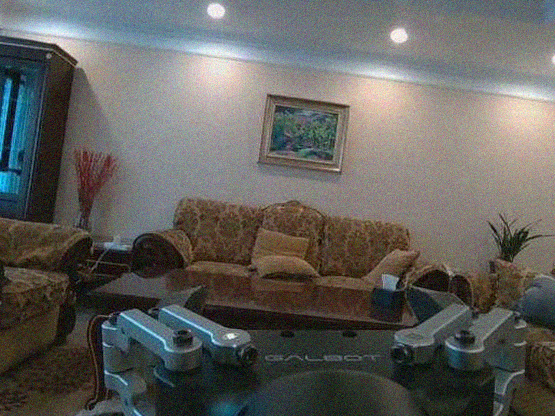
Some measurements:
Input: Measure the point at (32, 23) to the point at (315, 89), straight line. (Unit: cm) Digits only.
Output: 276
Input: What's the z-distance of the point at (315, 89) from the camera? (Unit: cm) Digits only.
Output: 401
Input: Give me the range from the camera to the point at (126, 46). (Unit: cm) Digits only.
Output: 399
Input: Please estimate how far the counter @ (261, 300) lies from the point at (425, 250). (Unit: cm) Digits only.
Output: 250
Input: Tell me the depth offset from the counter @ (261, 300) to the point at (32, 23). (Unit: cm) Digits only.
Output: 200
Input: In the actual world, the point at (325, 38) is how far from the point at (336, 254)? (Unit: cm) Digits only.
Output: 197
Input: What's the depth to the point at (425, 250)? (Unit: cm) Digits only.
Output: 399
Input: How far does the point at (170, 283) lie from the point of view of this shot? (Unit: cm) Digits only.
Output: 214
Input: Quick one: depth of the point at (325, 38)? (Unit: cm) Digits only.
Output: 381
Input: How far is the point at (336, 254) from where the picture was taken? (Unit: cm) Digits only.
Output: 362
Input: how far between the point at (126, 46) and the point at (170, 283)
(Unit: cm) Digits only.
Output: 281
